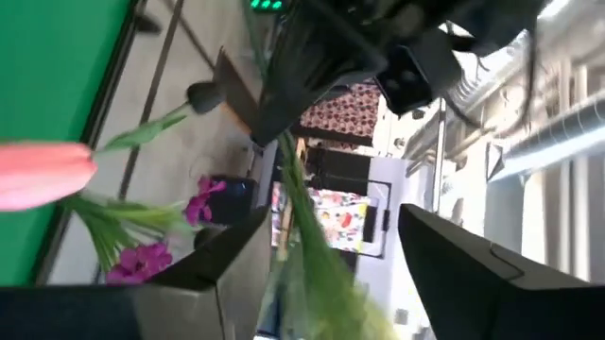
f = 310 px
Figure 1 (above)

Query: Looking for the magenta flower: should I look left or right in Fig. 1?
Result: Left.
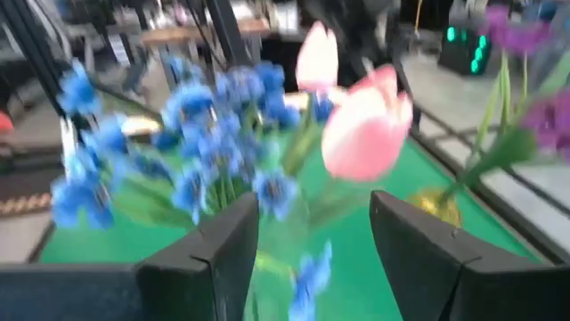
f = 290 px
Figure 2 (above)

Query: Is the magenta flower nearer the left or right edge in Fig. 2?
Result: Right.
